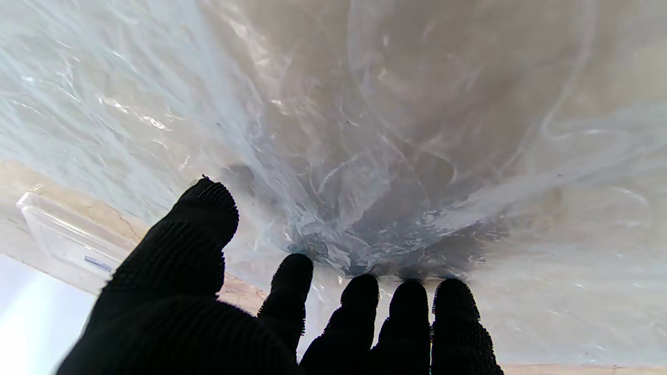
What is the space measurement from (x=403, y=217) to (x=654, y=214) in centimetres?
7.8

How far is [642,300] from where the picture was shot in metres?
0.12

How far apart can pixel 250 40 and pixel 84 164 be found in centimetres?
15.6

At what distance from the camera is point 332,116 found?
0.10 meters

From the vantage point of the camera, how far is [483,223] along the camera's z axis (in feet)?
0.37

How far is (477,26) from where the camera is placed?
0.06 meters

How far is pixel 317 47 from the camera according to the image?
0.08m

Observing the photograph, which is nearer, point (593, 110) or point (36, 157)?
point (593, 110)

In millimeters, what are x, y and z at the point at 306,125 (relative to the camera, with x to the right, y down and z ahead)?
(-7, -25, 100)

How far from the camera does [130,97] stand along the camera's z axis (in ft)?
0.38

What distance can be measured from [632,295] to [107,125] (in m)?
0.25

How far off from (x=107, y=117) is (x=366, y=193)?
0.400ft

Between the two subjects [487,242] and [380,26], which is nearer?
[380,26]

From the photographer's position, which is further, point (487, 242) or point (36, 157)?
point (36, 157)

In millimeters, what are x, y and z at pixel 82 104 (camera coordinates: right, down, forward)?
(-110, -42, 127)

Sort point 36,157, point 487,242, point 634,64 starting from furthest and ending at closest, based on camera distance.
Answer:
point 36,157 > point 487,242 > point 634,64

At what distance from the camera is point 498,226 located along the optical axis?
0.11 m

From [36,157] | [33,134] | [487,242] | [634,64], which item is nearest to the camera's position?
[634,64]

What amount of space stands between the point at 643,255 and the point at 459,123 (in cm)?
9.2

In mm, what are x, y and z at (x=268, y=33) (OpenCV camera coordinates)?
(-16, -45, 79)

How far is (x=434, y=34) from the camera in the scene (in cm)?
6.8

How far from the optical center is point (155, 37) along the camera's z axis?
0.09 meters

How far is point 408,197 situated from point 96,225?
0.28m
